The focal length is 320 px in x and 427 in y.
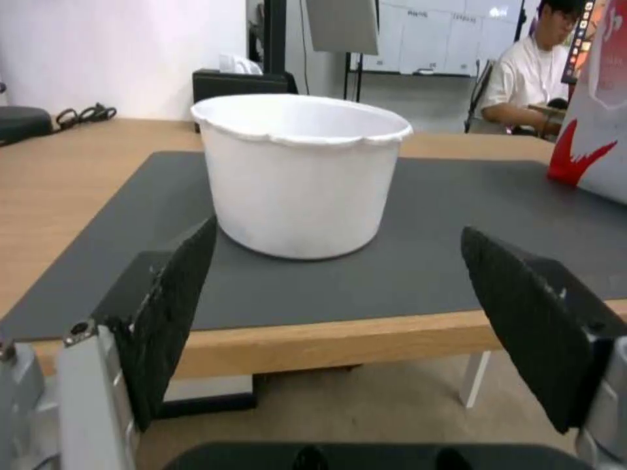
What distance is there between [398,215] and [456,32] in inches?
121.23

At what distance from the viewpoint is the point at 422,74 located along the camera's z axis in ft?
9.697

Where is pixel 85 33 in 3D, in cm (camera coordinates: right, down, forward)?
(-53.3, -35.8, 73.0)

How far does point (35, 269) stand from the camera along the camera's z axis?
28.7 centimetres

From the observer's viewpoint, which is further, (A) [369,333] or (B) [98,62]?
(B) [98,62]

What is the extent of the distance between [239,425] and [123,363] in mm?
1136

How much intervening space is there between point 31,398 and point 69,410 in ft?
0.074

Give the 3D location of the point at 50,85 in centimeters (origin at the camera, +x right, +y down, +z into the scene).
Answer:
(-62.9, -27.3, 74.8)

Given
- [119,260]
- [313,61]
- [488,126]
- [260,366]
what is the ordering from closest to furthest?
[260,366]
[119,260]
[488,126]
[313,61]

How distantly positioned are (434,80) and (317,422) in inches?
115.11

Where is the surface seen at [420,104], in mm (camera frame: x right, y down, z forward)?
(1091, -1028, 3243)

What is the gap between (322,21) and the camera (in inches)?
76.55

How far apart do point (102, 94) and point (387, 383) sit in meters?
1.185

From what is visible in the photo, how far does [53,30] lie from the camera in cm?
71.9

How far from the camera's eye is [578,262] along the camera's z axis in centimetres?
37.3

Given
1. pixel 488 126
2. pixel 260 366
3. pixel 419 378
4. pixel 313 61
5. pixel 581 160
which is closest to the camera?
pixel 260 366

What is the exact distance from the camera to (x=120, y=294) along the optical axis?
8.4 cm

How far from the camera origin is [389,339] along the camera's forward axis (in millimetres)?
267

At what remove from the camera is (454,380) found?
1.308 meters

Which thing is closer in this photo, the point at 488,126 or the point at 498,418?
the point at 498,418

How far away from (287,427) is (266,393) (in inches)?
5.64

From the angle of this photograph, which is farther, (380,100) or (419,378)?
(380,100)

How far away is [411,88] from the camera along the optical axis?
3.174 meters
